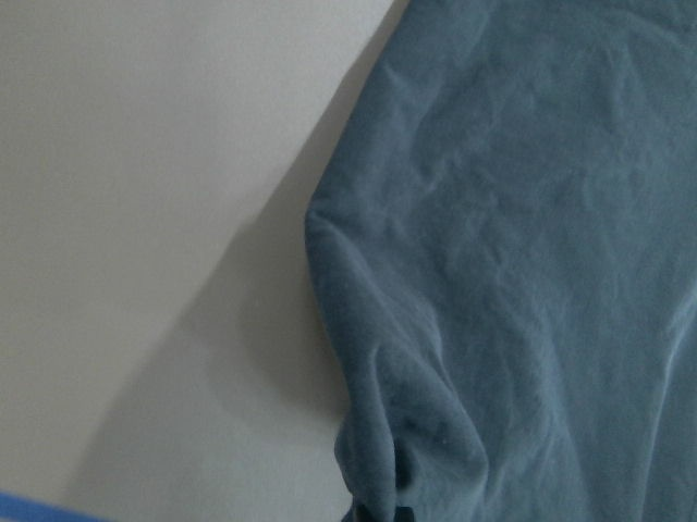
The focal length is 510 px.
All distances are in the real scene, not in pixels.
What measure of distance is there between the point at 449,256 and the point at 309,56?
4.31 inches

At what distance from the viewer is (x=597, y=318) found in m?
0.279

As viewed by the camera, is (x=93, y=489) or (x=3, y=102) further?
(x=93, y=489)

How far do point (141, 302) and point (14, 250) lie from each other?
46mm

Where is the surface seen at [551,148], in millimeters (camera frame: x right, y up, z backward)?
(108, 62, -270)

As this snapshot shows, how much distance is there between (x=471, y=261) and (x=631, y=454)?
0.508 ft

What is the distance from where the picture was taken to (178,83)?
0.189 m

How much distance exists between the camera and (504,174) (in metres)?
0.258

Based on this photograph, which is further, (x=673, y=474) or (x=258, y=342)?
(x=673, y=474)

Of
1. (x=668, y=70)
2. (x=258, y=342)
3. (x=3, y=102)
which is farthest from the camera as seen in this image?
(x=668, y=70)

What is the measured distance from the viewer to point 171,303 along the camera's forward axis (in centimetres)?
20.1

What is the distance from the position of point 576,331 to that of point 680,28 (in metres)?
0.188

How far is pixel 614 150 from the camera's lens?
0.934 ft

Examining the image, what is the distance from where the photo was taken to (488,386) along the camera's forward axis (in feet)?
0.790

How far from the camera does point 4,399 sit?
0.593 ft

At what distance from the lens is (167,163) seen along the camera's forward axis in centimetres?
19.2

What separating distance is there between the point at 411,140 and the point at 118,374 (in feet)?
0.526

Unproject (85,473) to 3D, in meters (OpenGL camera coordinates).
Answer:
(-0.103, -0.082, -0.197)

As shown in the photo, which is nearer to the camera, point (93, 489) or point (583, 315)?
point (93, 489)

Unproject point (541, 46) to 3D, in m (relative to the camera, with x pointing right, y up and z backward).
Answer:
(0.099, 0.112, -0.260)

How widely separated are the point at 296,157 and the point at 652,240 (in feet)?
0.708

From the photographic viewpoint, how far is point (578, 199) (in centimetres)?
27.7

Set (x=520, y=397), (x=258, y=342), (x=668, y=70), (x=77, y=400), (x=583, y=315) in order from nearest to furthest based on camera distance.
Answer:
(x=77, y=400) < (x=258, y=342) < (x=520, y=397) < (x=583, y=315) < (x=668, y=70)
